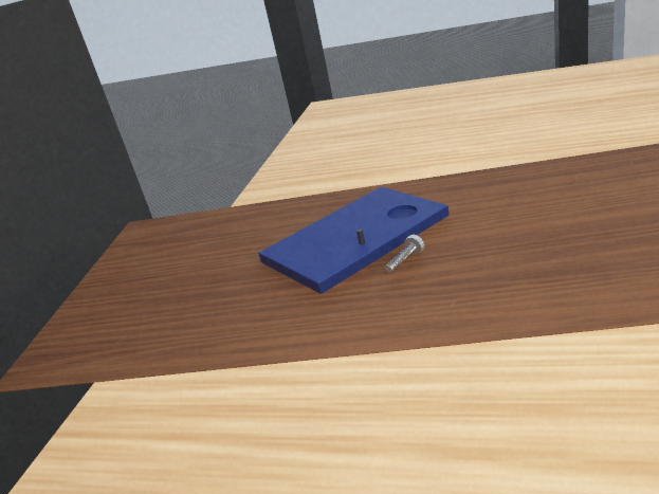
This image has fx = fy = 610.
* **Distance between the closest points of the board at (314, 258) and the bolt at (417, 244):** 1.0 cm
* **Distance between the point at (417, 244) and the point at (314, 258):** 7.5 cm
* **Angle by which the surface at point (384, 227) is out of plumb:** 90 deg
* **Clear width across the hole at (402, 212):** 2.4 cm
